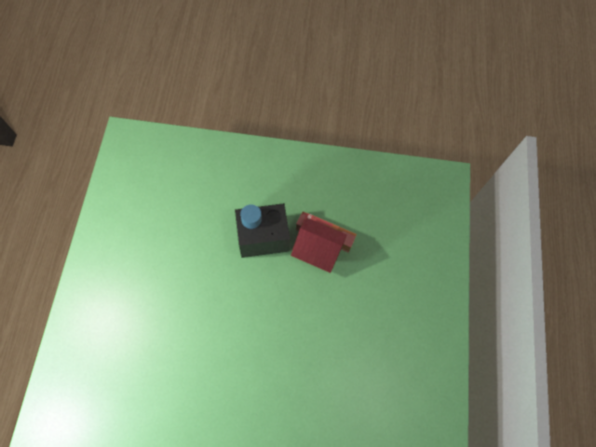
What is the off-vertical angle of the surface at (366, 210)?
90 deg.
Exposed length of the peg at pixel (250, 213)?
3.0 centimeters.
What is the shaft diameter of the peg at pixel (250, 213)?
3.8 centimeters.
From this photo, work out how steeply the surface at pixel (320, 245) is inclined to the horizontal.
53 deg.
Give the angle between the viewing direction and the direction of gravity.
21 deg.
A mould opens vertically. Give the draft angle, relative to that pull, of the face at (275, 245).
1 deg.
